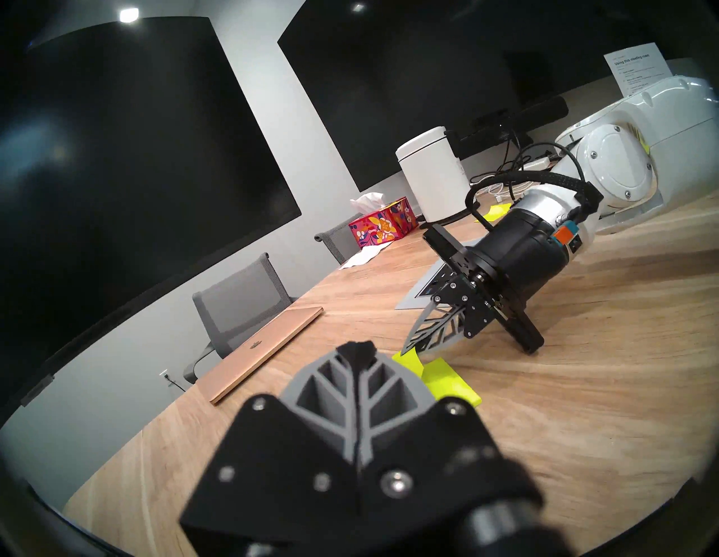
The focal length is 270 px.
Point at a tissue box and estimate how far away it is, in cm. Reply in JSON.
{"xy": [390, 223], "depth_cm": 94.9}
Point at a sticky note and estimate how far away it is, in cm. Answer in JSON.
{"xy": [443, 381], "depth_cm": 25.4}
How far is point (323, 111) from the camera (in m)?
1.365
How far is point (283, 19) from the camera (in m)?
1.374
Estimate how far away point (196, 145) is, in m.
0.320
